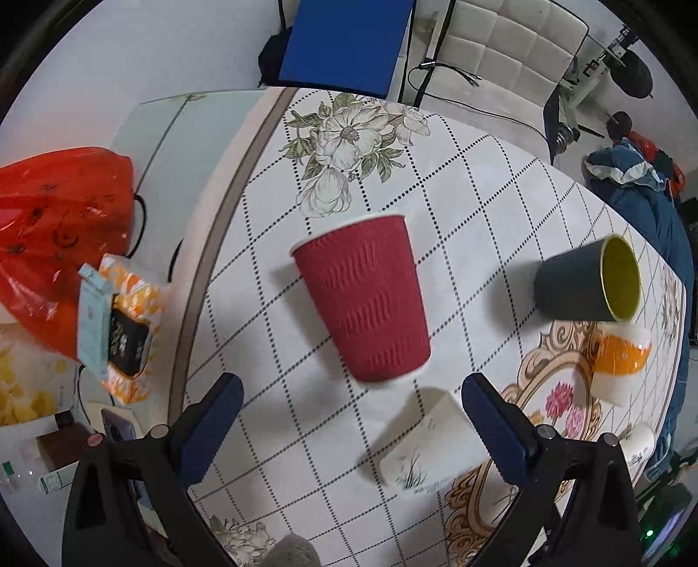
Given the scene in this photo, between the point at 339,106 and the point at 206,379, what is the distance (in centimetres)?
33.3

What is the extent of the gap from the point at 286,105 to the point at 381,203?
17.6 centimetres

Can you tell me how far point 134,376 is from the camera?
0.636 feet

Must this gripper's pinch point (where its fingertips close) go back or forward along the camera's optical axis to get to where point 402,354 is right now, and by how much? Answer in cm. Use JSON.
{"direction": "forward", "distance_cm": 4.1}

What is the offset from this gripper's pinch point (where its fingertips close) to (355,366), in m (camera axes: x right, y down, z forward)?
(0.003, 0.015, 0.052)

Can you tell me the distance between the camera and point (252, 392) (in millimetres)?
234

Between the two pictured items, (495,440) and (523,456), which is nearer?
(523,456)

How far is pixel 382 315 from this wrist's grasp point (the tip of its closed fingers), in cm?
4.6

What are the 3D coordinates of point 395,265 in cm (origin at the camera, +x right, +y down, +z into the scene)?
(2.7, -1.9, 16.3)

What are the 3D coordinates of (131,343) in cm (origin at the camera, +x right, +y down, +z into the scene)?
(-21.0, 4.6, 18.9)

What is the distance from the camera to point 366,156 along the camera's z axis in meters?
0.247

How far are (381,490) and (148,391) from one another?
27.4cm

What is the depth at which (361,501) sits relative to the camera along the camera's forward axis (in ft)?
0.731

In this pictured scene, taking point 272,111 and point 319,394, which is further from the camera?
point 272,111

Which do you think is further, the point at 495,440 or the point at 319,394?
the point at 319,394

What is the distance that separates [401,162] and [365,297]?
0.166m

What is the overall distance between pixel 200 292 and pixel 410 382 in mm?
223

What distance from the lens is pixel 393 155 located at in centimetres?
24.6

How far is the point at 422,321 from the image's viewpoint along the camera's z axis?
0.180 m

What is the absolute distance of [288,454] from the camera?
22.9cm

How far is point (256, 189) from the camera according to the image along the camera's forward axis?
0.248m

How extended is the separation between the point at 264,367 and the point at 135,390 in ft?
0.494

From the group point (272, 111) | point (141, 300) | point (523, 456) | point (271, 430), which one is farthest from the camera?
point (272, 111)

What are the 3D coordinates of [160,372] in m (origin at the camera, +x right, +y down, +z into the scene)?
(-0.208, 0.083, 0.230)

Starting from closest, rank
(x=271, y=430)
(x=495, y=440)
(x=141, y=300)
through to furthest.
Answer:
(x=495, y=440)
(x=141, y=300)
(x=271, y=430)

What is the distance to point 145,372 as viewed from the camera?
0.692 ft

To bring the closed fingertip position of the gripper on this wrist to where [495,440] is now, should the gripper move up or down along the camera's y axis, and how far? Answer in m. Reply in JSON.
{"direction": "down", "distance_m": 0.021}
